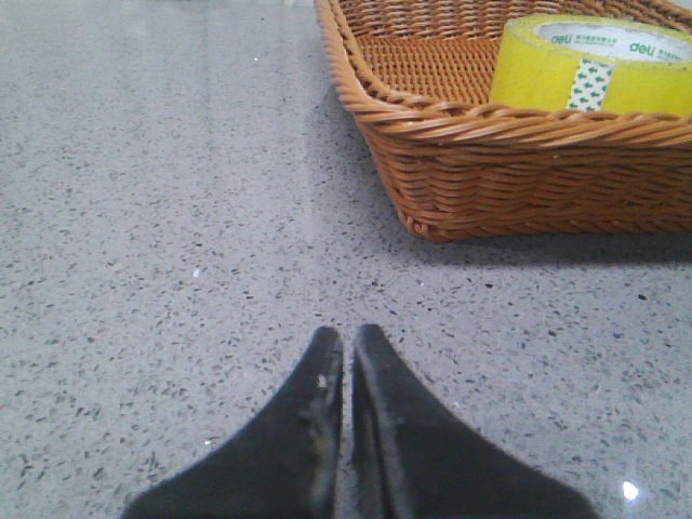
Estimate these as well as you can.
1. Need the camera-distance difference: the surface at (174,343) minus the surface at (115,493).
41 mm
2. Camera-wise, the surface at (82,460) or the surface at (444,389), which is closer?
the surface at (82,460)
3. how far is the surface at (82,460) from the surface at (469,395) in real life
111 mm
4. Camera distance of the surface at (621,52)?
309 mm
